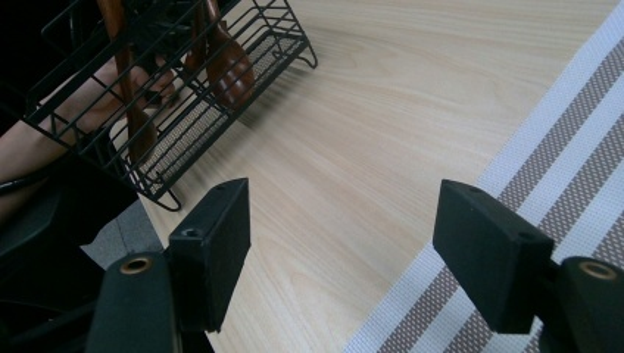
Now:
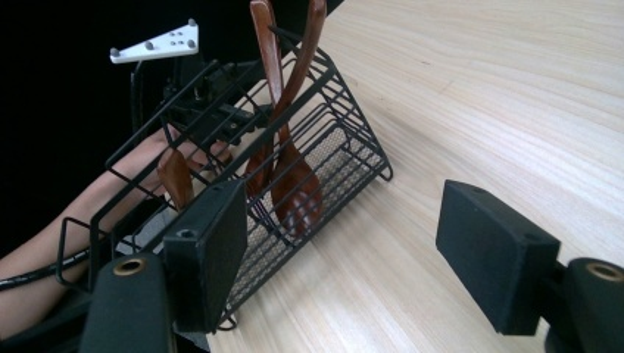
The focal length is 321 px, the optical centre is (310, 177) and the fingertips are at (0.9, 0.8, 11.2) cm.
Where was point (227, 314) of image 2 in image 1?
[165, 188]
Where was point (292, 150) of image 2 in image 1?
[220, 33]
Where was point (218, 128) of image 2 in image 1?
[159, 40]
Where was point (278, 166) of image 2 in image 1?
[211, 48]
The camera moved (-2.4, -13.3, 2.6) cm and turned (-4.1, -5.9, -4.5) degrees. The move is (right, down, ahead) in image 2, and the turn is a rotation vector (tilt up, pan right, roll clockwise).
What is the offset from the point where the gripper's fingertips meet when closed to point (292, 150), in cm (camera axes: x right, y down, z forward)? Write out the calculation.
Match in image 1: (220, 33)
Lens distortion: small
Without the rotation = (220, 33) rotated by (4.1, 5.9, 4.5) degrees = (265, 2)
Parallax in y = 2 - 150 = -148 px
Pixels from centre = 2 - 177 = -175 px
Depth = (focal length * move down - pixels from centre * move ahead) / parallax = (321 * (-13.3) - (-175) * 2.6) / (-148) = (-4269.3 - (-455)) / (-148) = -3814.3 / (-148) = 25.8 cm
Right of the camera = (x - centre x) * depth / focal length = (292 - 310) * 25.8 / 321 = -1.4 cm
Down from the camera = (y - centre y) * depth / focal length = (150 - 177) * 25.8 / 321 = -2.2 cm
Offset = (right, down, depth) - fingertips = (-1.4, -2.2, 25.8) - (0.9, 0.8, 11.2) = (-2.3, -3.0, 14.6) cm
Between the fingers? no
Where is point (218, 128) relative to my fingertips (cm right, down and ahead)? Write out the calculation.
Match in image 1: (159, 40)
Lens distortion: small
Without the rotation = (159, 40) rotated by (4.1, 5.9, 4.5) degrees = (205, 8)
Parallax in y = 8 - 128 = -120 px
Pixels from centre = 8 - 177 = -169 px
Depth = (focal length * move down - pixels from centre * move ahead) / parallax = (321 * (-13.3) - (-169) * 2.6) / (-120) = (-4269.3 - (-439.4)) / (-120) = -3829.9 / (-120) = 31.9 cm
Right of the camera = (x - centre x) * depth / focal length = (218 - 310) * 31.9 / 321 = -9.1 cm
Down from the camera = (y - centre y) * depth / focal length = (128 - 177) * 31.9 / 321 = -4.9 cm
Offset = (right, down, depth) - fingertips = (-9.1, -4.9, 31.9) - (0.9, 0.8, 11.2) = (-10.0, -5.7, 20.7) cm
Between the fingers? no
